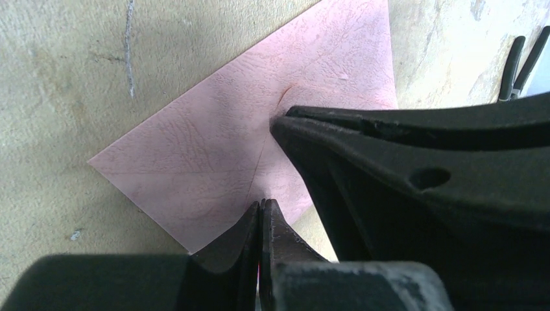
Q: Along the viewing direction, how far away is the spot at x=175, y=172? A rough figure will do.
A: About 11 cm from the camera.
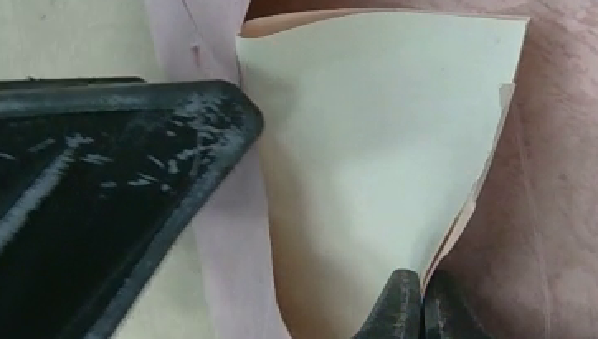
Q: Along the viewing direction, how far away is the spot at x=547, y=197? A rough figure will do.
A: About 13 cm from the camera.
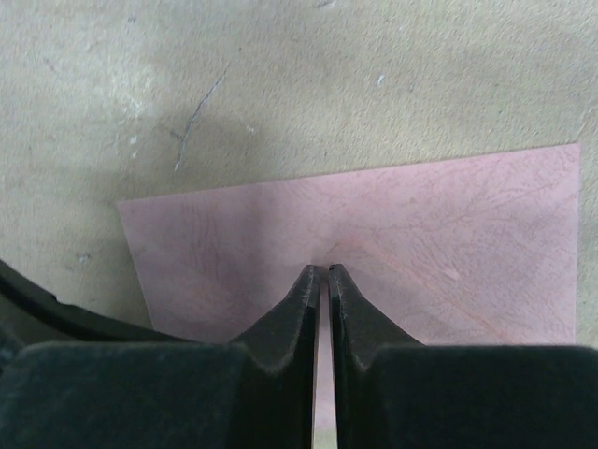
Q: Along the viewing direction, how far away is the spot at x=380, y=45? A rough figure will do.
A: About 13 cm from the camera.
